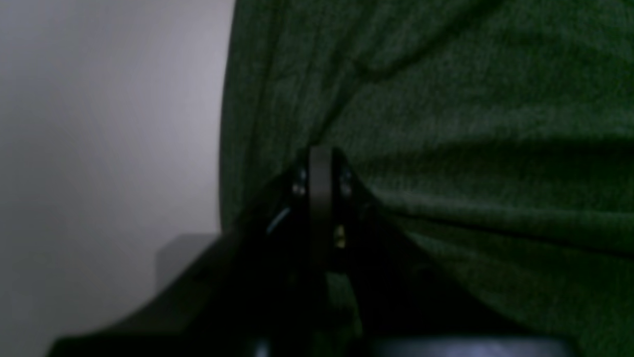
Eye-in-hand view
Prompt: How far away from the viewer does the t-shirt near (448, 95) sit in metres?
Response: 0.147

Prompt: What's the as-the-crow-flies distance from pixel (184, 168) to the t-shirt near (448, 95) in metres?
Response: 0.138

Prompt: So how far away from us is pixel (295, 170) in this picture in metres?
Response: 0.104

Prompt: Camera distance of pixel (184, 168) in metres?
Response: 0.136

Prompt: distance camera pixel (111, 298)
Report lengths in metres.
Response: 0.130

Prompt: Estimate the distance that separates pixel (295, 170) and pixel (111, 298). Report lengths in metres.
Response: 0.109

